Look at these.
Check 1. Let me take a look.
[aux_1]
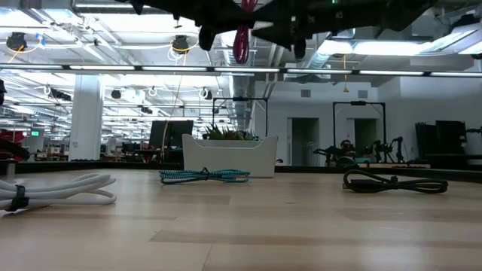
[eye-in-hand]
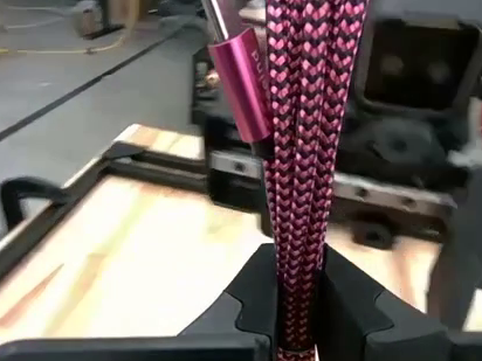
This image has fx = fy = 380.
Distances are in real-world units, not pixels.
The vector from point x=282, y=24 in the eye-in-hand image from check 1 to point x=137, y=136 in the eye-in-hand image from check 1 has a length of 28in.
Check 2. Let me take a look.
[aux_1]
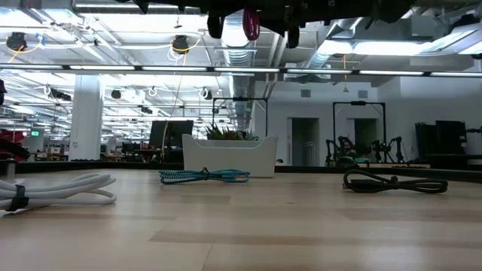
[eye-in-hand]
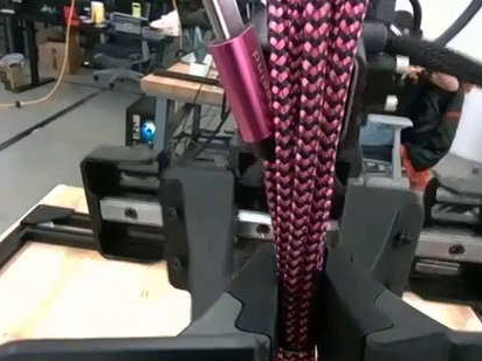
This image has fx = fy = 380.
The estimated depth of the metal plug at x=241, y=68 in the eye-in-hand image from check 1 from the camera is 3in.
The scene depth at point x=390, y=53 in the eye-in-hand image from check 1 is 6in.
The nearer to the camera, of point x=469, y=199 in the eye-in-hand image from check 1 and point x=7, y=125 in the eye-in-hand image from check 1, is point x=469, y=199 in the eye-in-hand image from check 1.
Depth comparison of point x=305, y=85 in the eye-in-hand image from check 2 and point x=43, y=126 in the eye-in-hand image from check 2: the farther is point x=43, y=126 in the eye-in-hand image from check 2.
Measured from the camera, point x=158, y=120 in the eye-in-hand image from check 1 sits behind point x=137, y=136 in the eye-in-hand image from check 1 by 77in.
